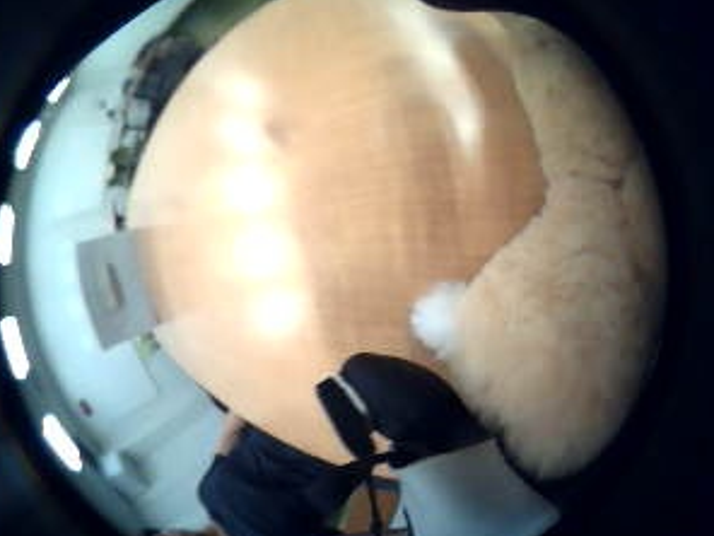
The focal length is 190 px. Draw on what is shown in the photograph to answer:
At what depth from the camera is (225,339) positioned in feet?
0.477

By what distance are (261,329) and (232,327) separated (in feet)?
0.127

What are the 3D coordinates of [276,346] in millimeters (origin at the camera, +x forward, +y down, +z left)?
(124, 60, 57)

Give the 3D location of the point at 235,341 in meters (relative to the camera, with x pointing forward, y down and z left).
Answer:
(0.140, 0.071, 0.106)

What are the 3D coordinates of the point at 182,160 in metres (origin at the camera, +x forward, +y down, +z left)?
(0.110, -0.106, 0.165)

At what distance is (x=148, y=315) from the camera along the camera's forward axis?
0.726ft

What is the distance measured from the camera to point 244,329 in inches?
5.16

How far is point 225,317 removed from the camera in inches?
5.35

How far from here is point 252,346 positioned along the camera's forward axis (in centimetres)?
13.4

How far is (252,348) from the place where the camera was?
135mm

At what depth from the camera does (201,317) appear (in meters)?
0.152

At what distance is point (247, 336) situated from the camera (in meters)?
0.133

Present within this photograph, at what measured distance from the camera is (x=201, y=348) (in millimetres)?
174

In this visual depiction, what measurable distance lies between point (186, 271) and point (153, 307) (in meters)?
0.262

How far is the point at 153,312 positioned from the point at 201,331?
24.6 centimetres
